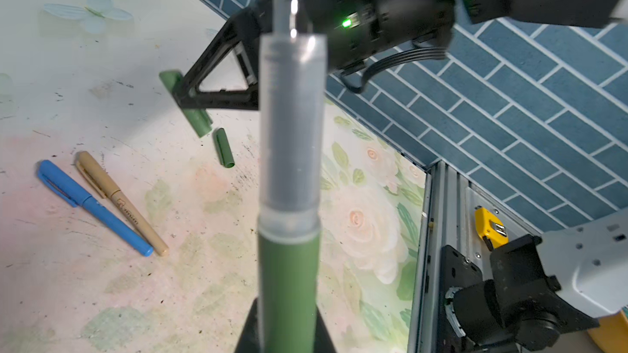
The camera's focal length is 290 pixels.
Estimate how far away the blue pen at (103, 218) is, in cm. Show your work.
Real span ≈ 13.5 cm
Edge pixels: (38, 165), (148, 255)
Span in the image = √((148 - 38)² + (255 - 165)²) = 142 px
Distance from the camera = focal length × real span / span in the image = 290 × 13.5 / 142 = 27.6 cm
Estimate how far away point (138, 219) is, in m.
0.294
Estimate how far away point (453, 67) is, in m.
0.516
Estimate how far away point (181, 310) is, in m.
0.270
